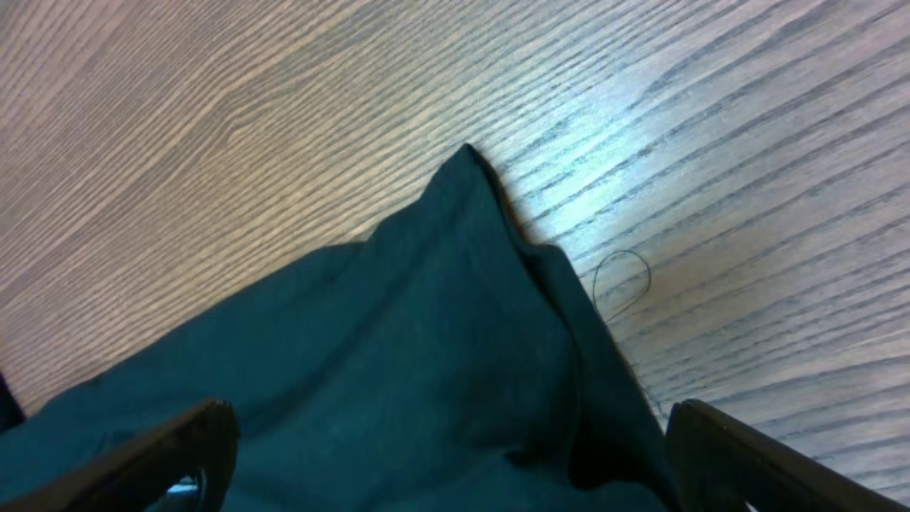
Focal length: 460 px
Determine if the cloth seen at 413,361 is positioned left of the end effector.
Yes

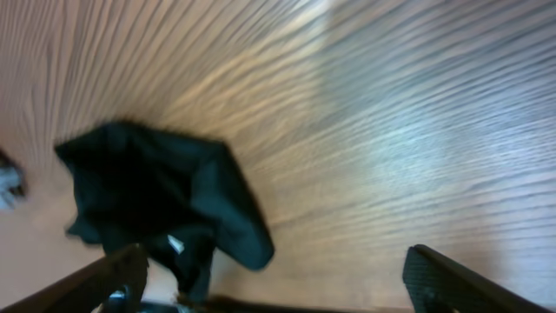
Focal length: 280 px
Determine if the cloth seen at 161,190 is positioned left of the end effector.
Yes

